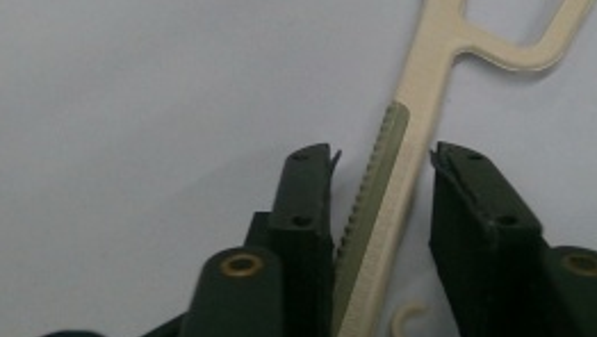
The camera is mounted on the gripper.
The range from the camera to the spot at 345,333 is 9.7 centimeters.
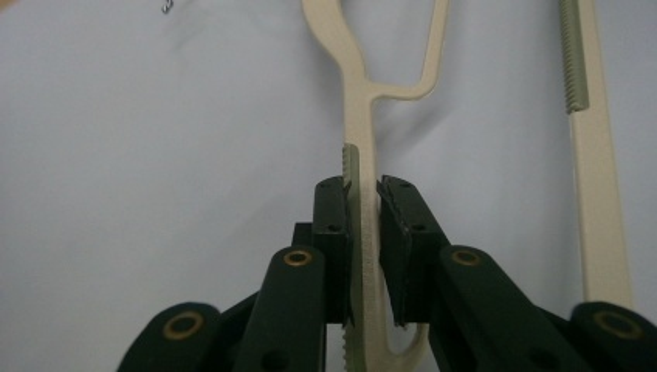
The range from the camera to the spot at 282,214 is 13.6 centimeters.
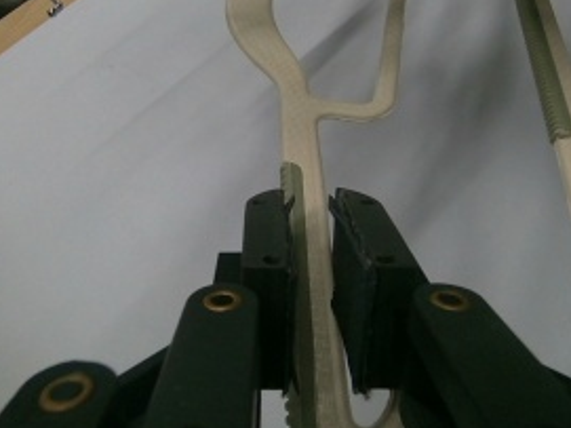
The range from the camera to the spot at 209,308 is 6.9 centimeters.
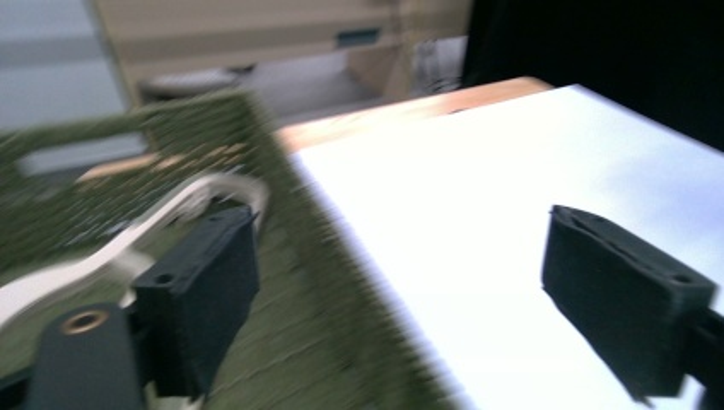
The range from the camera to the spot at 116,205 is 32.4 centimeters.
